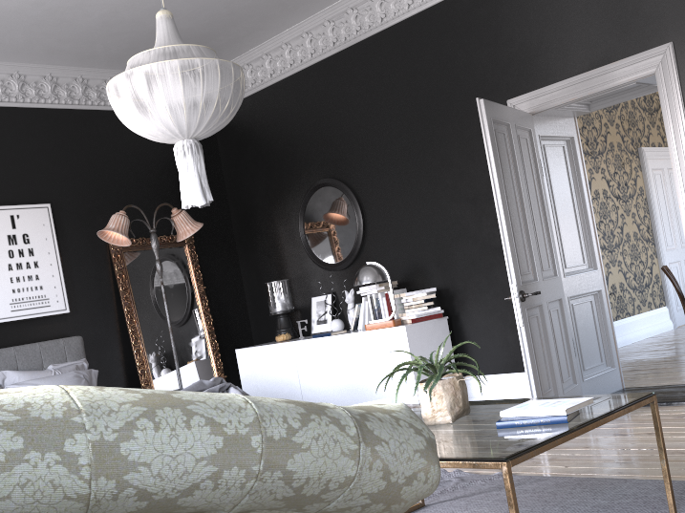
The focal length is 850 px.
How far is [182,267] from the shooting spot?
9.02 m

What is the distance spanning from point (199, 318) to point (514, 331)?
3.56m

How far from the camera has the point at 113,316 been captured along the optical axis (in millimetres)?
8437

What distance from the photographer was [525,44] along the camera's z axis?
22.0 ft

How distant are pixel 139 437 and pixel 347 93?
7.12m

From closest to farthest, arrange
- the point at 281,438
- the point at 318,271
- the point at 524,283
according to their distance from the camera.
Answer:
the point at 281,438 < the point at 524,283 < the point at 318,271

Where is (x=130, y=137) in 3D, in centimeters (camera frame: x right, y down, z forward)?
(-220, -124, 892)

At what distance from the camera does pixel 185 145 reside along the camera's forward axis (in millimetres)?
4860

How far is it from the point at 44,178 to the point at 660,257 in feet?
26.1

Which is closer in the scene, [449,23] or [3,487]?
[3,487]

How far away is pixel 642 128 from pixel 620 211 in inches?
60.3

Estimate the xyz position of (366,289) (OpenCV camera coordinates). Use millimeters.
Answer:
(218, 305, 7702)

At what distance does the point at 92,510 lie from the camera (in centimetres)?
127

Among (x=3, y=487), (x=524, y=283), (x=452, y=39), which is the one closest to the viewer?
(x=3, y=487)

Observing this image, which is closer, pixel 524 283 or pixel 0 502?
pixel 0 502

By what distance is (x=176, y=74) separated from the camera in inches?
180

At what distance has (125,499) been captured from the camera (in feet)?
4.21

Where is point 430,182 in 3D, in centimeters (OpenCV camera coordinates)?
(78, -65, 752)

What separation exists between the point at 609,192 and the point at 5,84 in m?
7.21

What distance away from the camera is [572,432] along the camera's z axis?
304 cm

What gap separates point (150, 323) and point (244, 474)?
7434 millimetres

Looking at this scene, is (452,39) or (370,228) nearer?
(452,39)

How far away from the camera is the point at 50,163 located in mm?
8264
